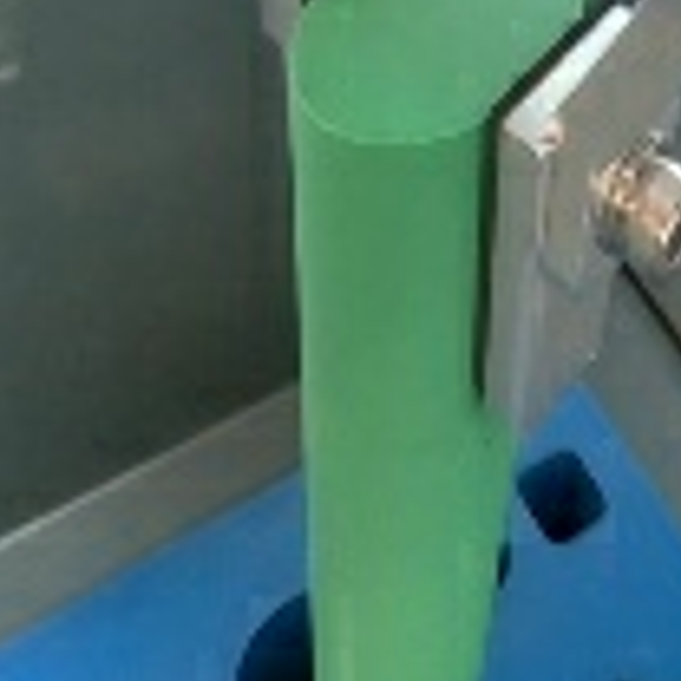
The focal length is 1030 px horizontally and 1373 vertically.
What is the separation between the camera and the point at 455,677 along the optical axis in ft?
0.563

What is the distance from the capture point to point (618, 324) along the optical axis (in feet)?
1.334

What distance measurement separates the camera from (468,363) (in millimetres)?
129

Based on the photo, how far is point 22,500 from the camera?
1.142 feet

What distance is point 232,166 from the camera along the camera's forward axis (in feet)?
1.132

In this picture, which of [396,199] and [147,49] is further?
[147,49]

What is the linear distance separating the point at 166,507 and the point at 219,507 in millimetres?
18

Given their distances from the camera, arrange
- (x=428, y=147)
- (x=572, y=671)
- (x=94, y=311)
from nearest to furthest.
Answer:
(x=428, y=147), (x=572, y=671), (x=94, y=311)

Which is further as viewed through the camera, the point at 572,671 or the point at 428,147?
the point at 572,671

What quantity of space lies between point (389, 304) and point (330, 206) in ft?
0.037

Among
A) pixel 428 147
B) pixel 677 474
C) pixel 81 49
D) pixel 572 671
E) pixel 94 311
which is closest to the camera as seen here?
pixel 428 147

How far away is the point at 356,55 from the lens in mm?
116

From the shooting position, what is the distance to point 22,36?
0.987 ft

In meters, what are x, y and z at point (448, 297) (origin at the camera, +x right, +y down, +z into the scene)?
(0.013, -0.004, 0.121)

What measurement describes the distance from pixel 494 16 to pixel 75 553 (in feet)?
0.869

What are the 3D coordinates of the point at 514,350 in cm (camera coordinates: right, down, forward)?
(2.0, 0.1, 12.0)

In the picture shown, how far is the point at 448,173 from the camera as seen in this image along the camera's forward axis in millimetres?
111

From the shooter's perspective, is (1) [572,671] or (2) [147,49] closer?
(1) [572,671]

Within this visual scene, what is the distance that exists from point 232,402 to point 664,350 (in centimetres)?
17.0

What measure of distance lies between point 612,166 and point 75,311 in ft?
0.832

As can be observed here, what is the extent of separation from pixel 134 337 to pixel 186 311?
0.019 meters

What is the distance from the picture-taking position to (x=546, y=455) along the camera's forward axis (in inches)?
12.25

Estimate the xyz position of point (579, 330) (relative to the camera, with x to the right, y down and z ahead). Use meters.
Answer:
(0.030, -0.001, 0.127)
